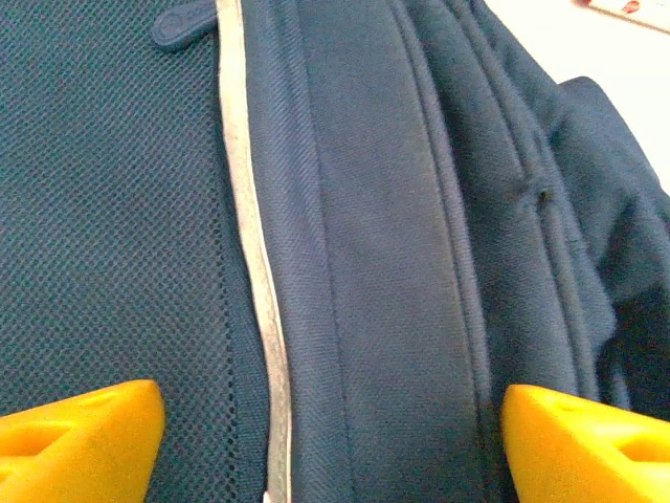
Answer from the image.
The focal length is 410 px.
If I'm looking through this camera, how far away is the spot at (497, 283)? Measure in cm.
9.8
If I'm looking through this camera, how far away is the spot at (347, 263)? Measure in cm.
9.7
If I'm looking through this camera, how far away is the spot at (266, 476)? Measure in cm.
8.8
If I'm looking through this camera, how far away is the spot at (203, 327)? Measure in cm.
10.3
If I'm looking through this camera, how far away is the spot at (388, 305)? Measure in cm.
9.5
If I'm looking through this camera, how far away is the spot at (41, 177)? Measure in cm.
10.5
